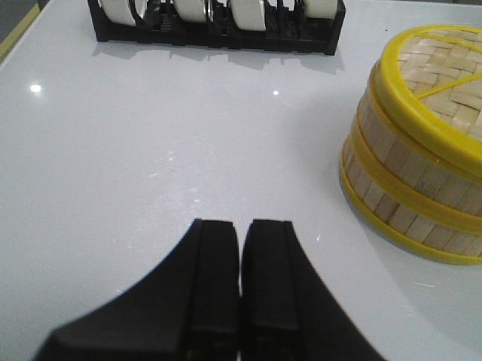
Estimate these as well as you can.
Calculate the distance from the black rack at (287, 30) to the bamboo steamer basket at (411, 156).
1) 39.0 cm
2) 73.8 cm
1)
